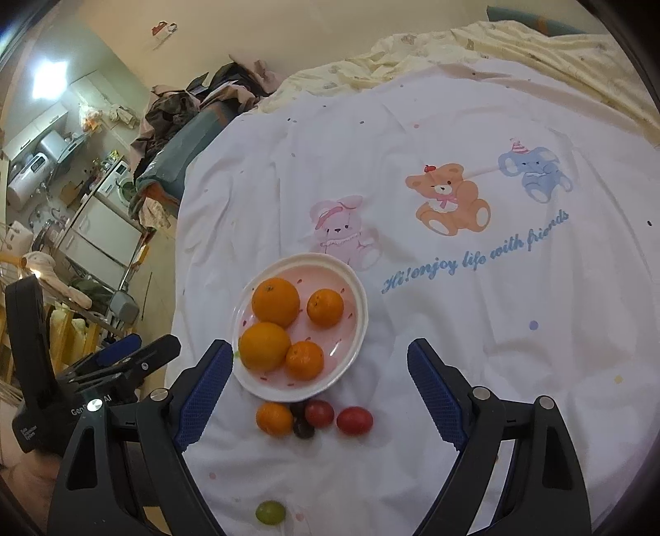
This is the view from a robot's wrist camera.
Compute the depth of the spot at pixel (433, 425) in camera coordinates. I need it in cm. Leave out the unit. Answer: 18.6
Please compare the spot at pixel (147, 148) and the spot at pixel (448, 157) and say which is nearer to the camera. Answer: spot at pixel (448, 157)
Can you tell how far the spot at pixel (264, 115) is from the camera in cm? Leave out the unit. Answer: 67.9
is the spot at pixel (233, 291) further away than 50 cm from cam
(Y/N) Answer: N
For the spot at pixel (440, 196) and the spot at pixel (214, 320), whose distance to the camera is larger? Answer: spot at pixel (214, 320)
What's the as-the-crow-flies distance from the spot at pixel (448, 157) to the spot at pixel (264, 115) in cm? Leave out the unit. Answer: 60.4
